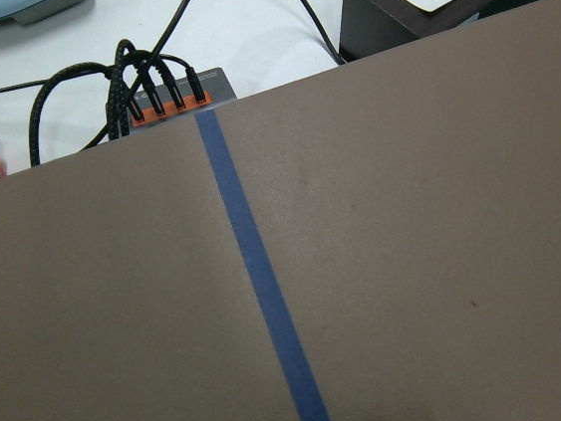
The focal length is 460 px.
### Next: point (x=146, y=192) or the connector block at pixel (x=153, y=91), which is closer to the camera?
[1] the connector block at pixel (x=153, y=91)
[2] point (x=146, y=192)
[2]

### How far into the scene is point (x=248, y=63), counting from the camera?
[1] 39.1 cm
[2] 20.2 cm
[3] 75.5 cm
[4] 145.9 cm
[1]

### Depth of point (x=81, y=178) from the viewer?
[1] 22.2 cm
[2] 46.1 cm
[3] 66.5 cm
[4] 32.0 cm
[1]

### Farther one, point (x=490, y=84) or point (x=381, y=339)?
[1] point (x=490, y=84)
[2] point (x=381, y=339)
[1]

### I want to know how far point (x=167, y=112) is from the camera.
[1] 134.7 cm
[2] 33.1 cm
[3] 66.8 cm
[2]

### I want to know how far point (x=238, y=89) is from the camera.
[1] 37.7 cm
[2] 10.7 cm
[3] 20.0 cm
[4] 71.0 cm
[1]

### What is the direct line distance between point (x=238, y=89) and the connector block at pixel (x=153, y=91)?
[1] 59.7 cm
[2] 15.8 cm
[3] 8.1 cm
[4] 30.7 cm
[3]

